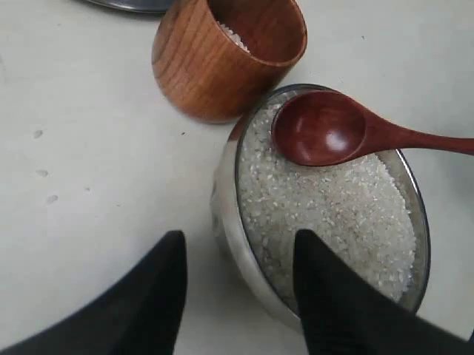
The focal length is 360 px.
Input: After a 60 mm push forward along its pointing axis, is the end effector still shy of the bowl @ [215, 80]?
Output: Yep
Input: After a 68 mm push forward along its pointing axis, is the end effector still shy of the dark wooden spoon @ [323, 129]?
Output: Yep
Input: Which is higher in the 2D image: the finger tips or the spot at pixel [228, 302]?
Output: The finger tips
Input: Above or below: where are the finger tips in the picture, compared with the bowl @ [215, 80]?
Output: Below
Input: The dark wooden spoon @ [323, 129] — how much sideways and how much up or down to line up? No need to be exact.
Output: 45 mm right, 19 mm up
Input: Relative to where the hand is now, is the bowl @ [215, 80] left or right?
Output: Left
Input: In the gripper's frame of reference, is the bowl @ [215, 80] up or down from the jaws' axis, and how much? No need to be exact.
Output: 45 mm up
